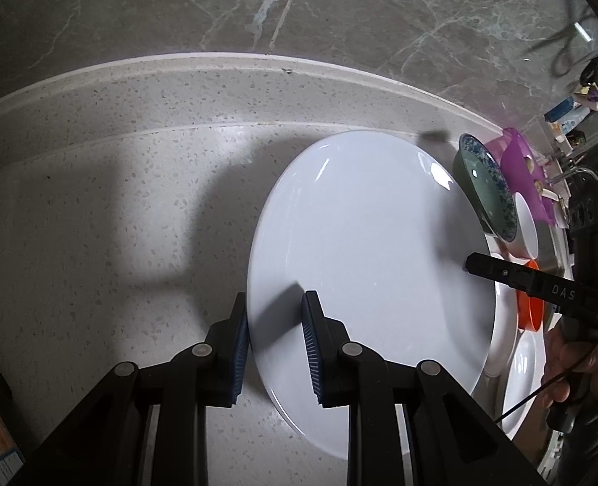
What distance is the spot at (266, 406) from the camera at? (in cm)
15 centimetres from the camera.
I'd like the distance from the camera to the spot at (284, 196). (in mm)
It's roughly 128 millimetres from the lens.
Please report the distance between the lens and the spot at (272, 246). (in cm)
Looks like 12 centimetres.
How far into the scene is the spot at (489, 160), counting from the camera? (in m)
It's roughly 0.36 metres from the lens.
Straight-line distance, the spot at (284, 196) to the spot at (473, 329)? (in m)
roughly 0.18 metres
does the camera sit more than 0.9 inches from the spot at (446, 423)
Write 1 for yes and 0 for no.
1
